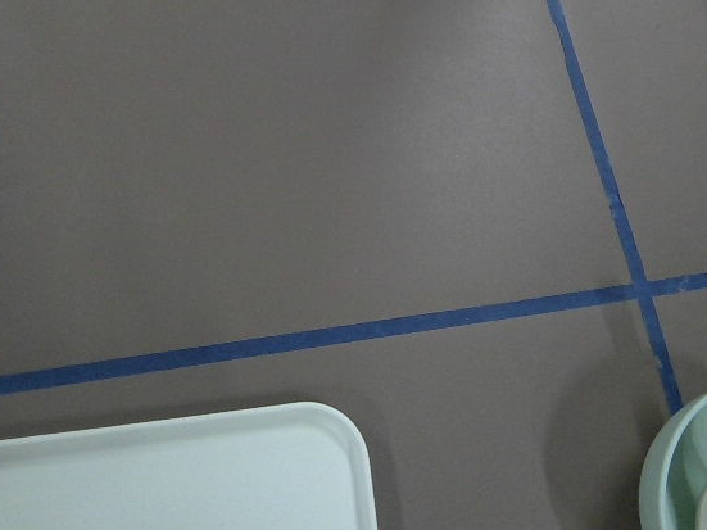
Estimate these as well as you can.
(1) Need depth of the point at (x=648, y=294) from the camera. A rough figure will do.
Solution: 36 centimeters
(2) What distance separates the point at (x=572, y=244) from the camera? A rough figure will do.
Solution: 37 centimeters
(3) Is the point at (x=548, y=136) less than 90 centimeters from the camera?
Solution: yes
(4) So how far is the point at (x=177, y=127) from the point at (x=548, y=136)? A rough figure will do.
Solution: 23 centimeters
